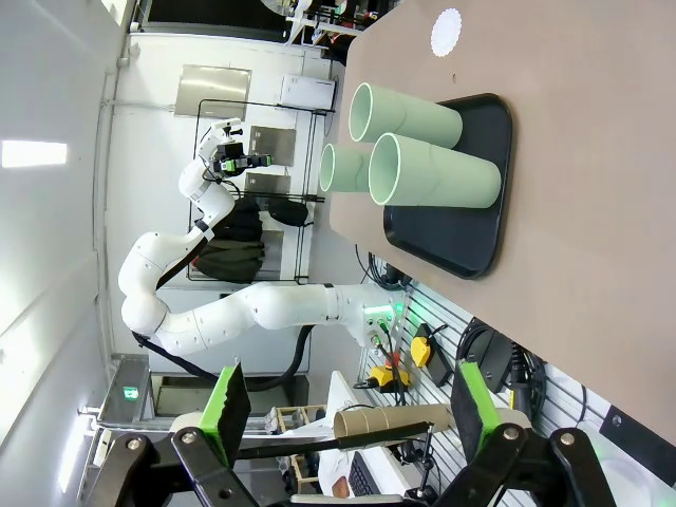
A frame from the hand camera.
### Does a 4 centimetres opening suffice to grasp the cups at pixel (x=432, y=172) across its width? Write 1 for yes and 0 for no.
0

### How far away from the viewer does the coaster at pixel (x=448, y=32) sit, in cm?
56.1

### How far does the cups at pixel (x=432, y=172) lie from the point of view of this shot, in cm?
42.5

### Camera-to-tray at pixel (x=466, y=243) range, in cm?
54.3

